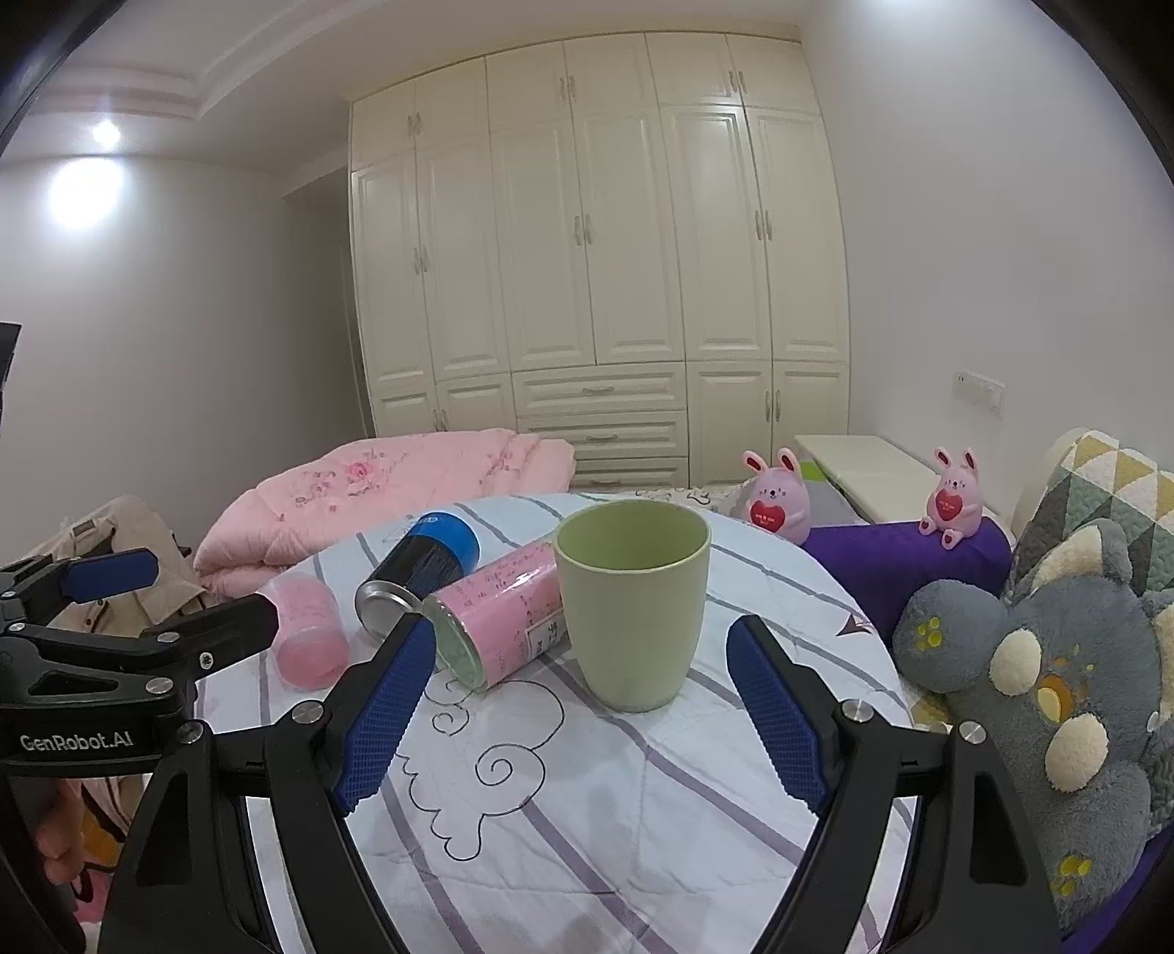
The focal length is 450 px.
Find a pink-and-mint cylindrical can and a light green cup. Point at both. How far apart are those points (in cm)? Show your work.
Pink-and-mint cylindrical can: at (499, 617), depth ~ 24.3 cm
Light green cup: at (613, 577), depth ~ 18.7 cm
Offset across the image ~ 6.7 cm
Depth offset = 24.3 - 18.7 = 5.6 cm
Distance = sqrt(offset across the image**2 + depth offset**2) = sqrt(6.7**2 + 5.6**2) = 8.7 cm
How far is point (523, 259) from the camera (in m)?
1.787
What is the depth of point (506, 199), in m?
1.683
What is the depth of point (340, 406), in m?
3.234
